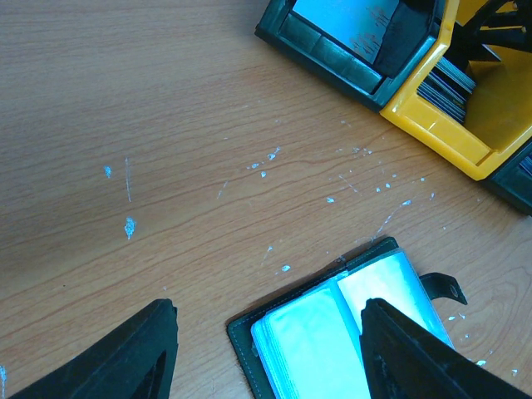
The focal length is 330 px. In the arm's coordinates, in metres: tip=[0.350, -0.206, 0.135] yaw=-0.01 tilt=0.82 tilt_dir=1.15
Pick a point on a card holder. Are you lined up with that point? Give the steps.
Card holder: at (332, 328)
Where the gripper would land if it went straight down: (191, 309)
Error right in the picture ~ 0.093 m
Error up in the picture ~ -0.013 m
Picture right, in the arm's axes = (cos(yaw), sin(yaw)) = (cos(-0.01), sin(-0.01)) = (1.000, -0.010)
Picture up, in the arm's axes = (-sin(yaw), cos(yaw)) = (0.010, 1.000)
Move = error right * picture right + error up * picture up = 0.093 * (1.000, -0.010) + (-0.013) * (0.010, 1.000) = (0.093, -0.014) m
New position = tip + move = (0.350, -0.206) + (0.093, -0.014) = (0.443, -0.220) m
Distance to move = sqrt(0.093**2 + (-0.014)**2) = 0.094 m
Lined up (within 0.02 m)? 0.094 >= 0.02, so no
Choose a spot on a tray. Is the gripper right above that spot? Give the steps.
Tray: at (432, 124)
Where the gripper would land if it went straight down: (191, 309)
Error right in the picture ~ 0.191 m
Error up in the picture ~ 0.150 m
Picture right, in the arm's axes = (cos(yaw), sin(yaw)) = (cos(-0.01), sin(-0.01)) = (1.000, -0.010)
Picture up, in the arm's axes = (-sin(yaw), cos(yaw)) = (0.010, 1.000)
Move = error right * picture right + error up * picture up = 0.191 * (1.000, -0.010) + 0.150 * (0.010, 1.000) = (0.193, 0.148) m
New position = tip + move = (0.350, -0.206) + (0.193, 0.148) = (0.543, -0.058) m
Distance to move = sqrt(0.193**2 + 0.148**2) = 0.243 m
Lined up (within 0.02 m)? 0.243 >= 0.02, so no
